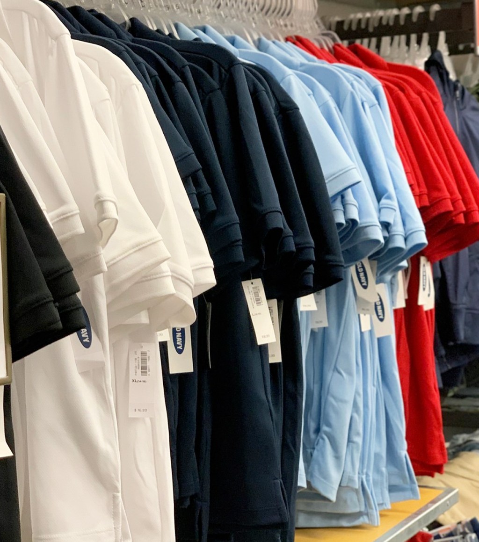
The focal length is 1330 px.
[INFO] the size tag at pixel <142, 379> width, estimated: 0.03 m
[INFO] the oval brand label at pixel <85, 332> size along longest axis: 0.04 m
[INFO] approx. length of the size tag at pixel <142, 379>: 0.09 m
